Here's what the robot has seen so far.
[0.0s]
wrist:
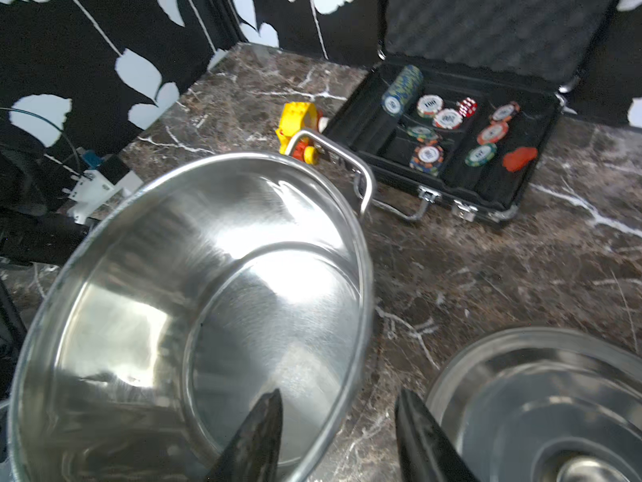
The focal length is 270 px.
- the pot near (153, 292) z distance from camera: 31.0 centimeters.
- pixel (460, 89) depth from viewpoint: 41.8 centimeters.
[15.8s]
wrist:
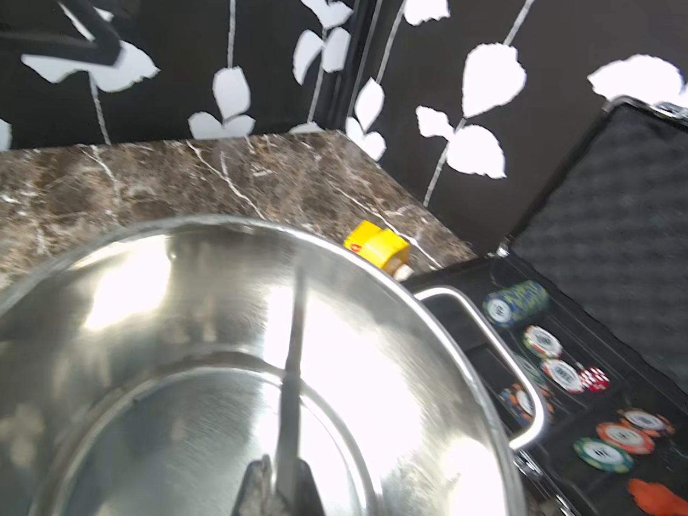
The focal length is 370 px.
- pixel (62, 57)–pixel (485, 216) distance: 60.2 centimeters.
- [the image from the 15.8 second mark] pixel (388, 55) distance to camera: 74.9 centimeters.
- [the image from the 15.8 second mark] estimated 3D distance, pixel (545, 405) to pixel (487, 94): 41.8 centimeters.
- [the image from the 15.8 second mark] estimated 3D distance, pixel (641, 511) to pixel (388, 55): 70.5 centimeters.
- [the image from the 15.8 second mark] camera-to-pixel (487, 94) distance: 61.1 centimeters.
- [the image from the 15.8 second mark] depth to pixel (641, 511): 36.6 centimeters.
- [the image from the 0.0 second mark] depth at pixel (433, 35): 41.6 centimeters.
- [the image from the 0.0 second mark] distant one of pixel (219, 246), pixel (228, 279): Pixel (228, 279).
